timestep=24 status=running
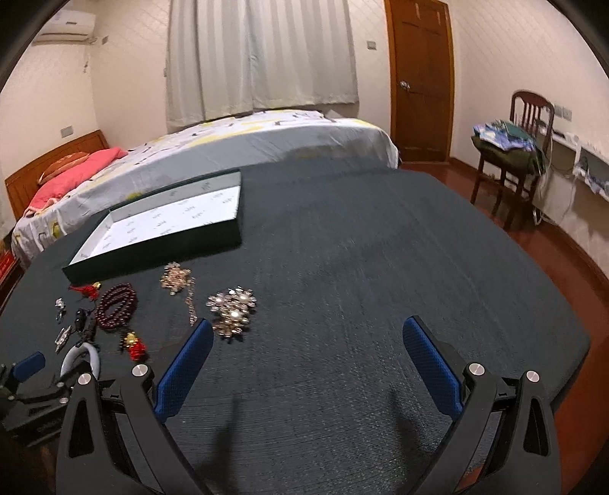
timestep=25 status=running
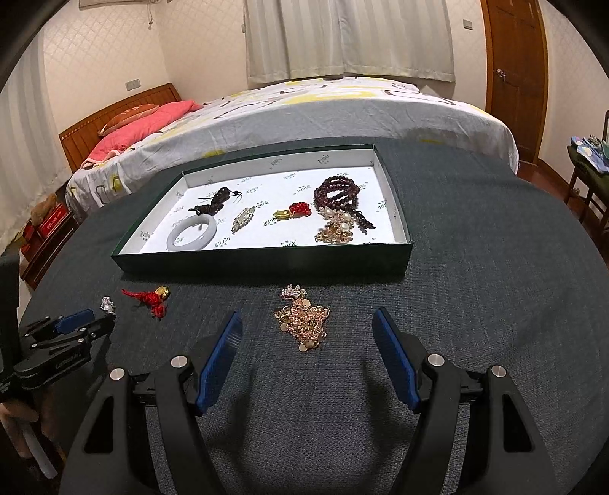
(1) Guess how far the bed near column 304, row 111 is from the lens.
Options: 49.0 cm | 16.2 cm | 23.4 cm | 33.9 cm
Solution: 49.0 cm
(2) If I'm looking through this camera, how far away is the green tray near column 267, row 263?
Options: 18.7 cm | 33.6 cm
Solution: 18.7 cm
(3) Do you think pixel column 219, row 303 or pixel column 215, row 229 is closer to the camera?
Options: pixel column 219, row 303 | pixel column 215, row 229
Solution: pixel column 219, row 303
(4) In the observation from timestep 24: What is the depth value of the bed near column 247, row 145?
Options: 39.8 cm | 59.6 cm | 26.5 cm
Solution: 59.6 cm
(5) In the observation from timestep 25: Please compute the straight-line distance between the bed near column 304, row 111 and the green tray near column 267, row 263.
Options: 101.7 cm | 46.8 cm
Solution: 46.8 cm
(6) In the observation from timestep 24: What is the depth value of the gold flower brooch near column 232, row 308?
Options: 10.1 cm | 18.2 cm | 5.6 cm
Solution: 18.2 cm
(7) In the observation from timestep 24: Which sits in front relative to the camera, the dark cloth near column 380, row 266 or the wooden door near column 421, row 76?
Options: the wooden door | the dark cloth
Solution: the dark cloth
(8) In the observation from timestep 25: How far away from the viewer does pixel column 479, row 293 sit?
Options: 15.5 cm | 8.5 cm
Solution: 15.5 cm
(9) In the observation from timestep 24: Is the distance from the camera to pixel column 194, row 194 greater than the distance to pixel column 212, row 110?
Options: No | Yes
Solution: No
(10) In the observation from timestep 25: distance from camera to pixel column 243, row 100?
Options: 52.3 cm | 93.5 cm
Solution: 93.5 cm
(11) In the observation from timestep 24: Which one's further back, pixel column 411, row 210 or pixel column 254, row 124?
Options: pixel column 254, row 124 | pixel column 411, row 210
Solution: pixel column 254, row 124
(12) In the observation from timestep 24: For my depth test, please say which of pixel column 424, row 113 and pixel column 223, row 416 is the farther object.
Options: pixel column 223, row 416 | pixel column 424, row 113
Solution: pixel column 424, row 113
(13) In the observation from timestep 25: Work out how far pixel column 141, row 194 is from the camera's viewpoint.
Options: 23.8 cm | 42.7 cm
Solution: 42.7 cm
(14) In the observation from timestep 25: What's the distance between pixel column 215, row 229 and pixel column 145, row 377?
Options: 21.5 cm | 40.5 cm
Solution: 21.5 cm
